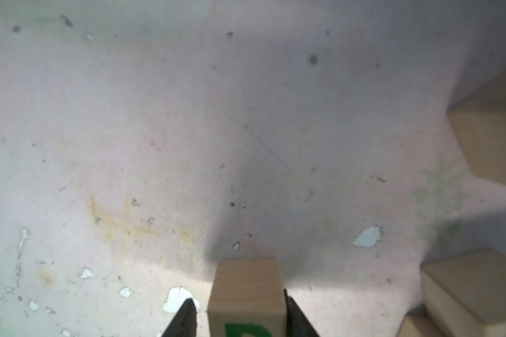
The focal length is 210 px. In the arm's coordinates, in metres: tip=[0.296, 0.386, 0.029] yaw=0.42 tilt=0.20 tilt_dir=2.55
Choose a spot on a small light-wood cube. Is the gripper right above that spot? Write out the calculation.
Small light-wood cube: pixel (246, 309)
Going straight down, the gripper lands at: (234, 304)
Error right in the image: about 0.007 m
Error up in the image: about 0.016 m (measured in the arm's xy plane; from this camera angle, the point appears below the landing spot)
Image right, in the arm's axes = (cos(yaw), sin(yaw)) = (cos(0.42), sin(0.42)) = (0.913, 0.408)
Image up, in the arm's axes = (-sin(yaw), cos(yaw)) = (-0.408, 0.913)
Move = error right * image right + error up * image up = 0.007 * (0.913, 0.408) + 0.016 * (-0.408, 0.913) = (0.000, 0.017) m
New position = tip + move = (0.296, 0.386) + (0.000, 0.017) = (0.296, 0.403) m
Length of the move = sqrt(0.000^2 + 0.017^2) = 0.017 m
Lined up (within 0.02 m)? 0.017 < 0.02, so yes
